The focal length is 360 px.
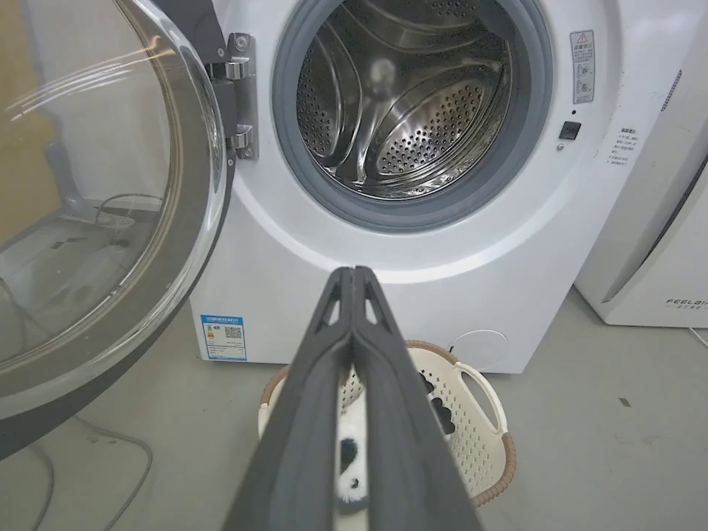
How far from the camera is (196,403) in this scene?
63.0 cm

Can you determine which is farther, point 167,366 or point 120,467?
point 167,366

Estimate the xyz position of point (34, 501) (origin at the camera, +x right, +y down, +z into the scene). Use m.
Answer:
(-0.442, 0.328, 0.481)

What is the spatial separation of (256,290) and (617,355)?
81.7 centimetres

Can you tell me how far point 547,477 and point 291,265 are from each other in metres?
0.531

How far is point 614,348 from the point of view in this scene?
0.827 metres

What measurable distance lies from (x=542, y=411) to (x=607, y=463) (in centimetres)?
12.5

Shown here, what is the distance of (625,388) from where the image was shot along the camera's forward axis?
28.84 inches

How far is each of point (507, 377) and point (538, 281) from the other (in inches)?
10.32

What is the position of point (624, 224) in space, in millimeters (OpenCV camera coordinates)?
(639, -97, 827)

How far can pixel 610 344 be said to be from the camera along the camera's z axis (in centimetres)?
83.8

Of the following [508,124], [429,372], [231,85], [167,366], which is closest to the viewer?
[231,85]

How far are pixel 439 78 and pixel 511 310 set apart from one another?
500 mm

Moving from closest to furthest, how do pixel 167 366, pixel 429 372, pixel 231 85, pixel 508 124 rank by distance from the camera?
pixel 231 85 → pixel 508 124 → pixel 429 372 → pixel 167 366

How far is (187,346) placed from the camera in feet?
2.389

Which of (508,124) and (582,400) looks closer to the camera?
(508,124)

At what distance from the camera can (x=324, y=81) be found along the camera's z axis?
73.6 centimetres

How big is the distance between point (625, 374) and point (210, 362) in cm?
87.4

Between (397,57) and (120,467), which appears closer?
(120,467)

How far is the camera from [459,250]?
21.69 inches

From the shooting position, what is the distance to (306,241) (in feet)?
1.769

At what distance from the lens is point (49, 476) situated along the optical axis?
51.0 cm

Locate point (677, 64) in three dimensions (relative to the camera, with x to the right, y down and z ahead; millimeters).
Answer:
(374, -233, 385)
